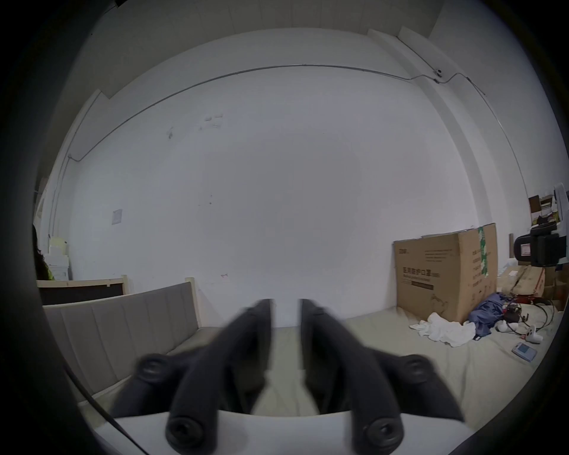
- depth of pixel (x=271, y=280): 109.3 cm.
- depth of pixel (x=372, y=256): 108.2 cm.
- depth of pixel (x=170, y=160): 128.5 cm.
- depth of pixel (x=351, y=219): 112.5 cm.
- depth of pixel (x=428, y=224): 108.0 cm.
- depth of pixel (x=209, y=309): 107.8 cm.
